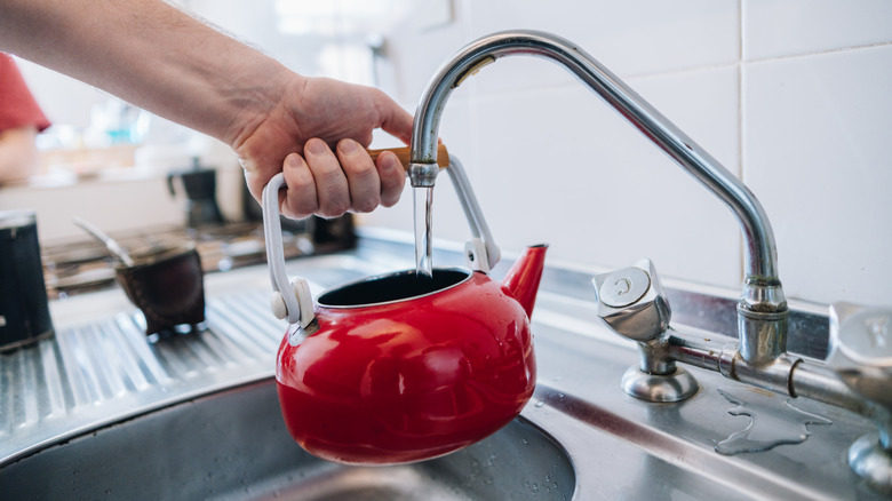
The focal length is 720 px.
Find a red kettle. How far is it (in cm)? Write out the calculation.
Location: (403, 356)
Endpoints: (277, 365), (531, 347)
Size in pixels = √((531 − 277)² + (365 − 347)²) = 255 px
True size ≈ 14.9 cm
Distance = focal length × true size ÷ size in pixels = 720 × 14.9 ÷ 255 = 42.1 cm
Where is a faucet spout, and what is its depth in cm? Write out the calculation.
Location: (653, 127)
Endpoints: (458, 52), (783, 299)
Size in pixels = √((783 − 458)² + (299 − 52)²) = 408 px
True size ≈ 24.3 cm
Distance = focal length × true size ÷ size in pixels = 720 × 24.3 ÷ 408 = 42.9 cm
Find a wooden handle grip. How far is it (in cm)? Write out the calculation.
Location: (406, 154)
Endpoints: (368, 153), (448, 157)
Size in pixels = √((448 − 368)² + (157 − 153)²) = 80 px
True size ≈ 5.6 cm
Distance = focal length × true size ÷ size in pixels = 720 × 5.6 ÷ 80 = 50.4 cm
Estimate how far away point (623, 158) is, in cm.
66.4
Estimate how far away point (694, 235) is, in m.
0.621
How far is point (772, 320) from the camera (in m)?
0.429
